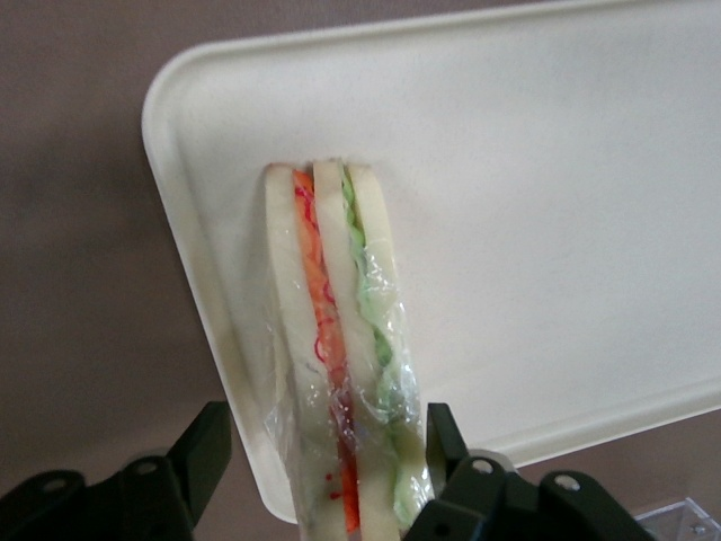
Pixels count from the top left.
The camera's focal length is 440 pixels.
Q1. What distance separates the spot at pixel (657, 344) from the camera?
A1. 28.8 cm

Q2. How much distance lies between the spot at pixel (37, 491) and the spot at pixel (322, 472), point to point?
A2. 8.3 cm

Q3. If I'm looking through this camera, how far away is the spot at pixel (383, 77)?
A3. 18.8 cm

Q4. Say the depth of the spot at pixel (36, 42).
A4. 15.8 cm

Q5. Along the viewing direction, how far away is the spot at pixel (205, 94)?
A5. 17.5 cm

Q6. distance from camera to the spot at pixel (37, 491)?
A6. 9.9 cm

